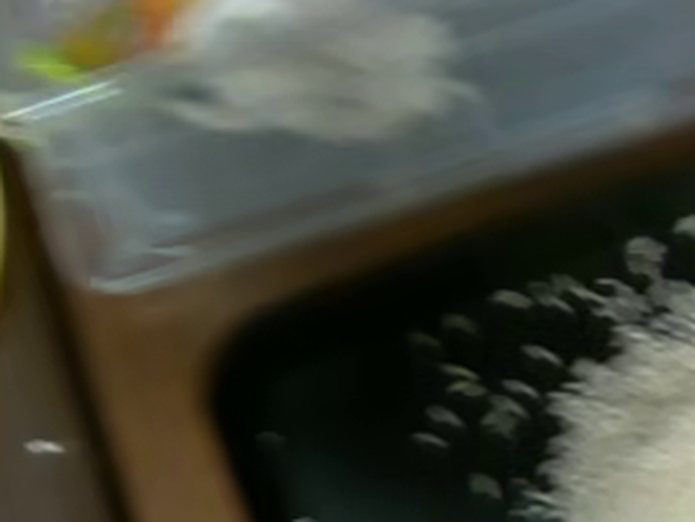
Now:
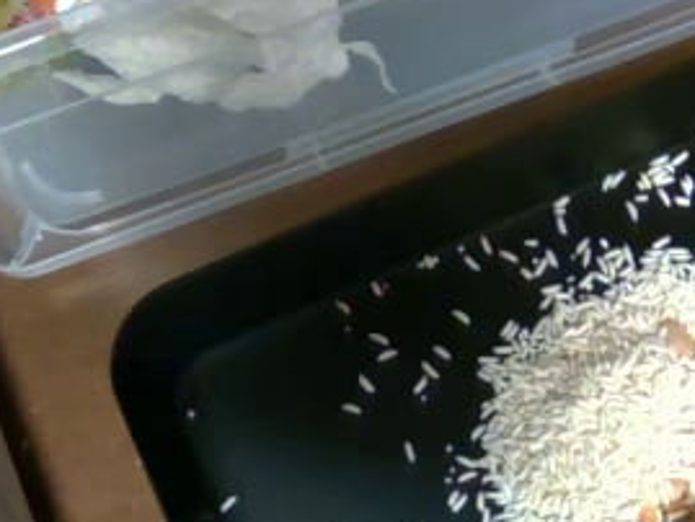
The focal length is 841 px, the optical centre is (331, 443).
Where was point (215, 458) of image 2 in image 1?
[293, 481]
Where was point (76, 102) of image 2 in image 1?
[181, 127]
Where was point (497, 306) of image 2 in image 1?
[571, 342]
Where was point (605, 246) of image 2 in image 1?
[682, 288]
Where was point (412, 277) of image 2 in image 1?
[488, 311]
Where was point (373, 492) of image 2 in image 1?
[441, 521]
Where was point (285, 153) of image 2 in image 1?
[372, 184]
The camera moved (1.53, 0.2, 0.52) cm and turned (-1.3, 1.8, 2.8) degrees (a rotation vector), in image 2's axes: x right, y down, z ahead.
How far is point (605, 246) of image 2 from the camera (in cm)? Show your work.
Match in image 1: (682, 288)
Lens distortion: small
Corrected for the turn = (682, 288) rotated by (1.3, -1.8, -2.8) degrees = (645, 254)
Shift in x = 645 - 605 = 40 px
Pixels from centre = 645 - 331 = 314 px
Depth = (focal length · move right - pixels from centre · move ahead) / shift = (841 · 1.53 - 314 · 0.52) / 40 = (1286.73 - 163.28) / 40 = 1123.45 / 40 = 28.1 cm
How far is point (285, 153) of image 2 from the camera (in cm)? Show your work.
Match in image 1: (372, 184)
Lens distortion: small
Corrected for the turn = (372, 184) rotated by (1.3, -1.8, -2.8) degrees = (333, 162)
Shift in x = 333 - 285 = 48 px
Pixels from centre = 333 - 331 = 2 px
Depth = (focal length · move right - pixels from centre · move ahead) / shift = (841 · 1.53 - 2 · 0.52) / 48 = (1286.73 - 1.04) / 48 = 1285.69 / 48 = 26.8 cm
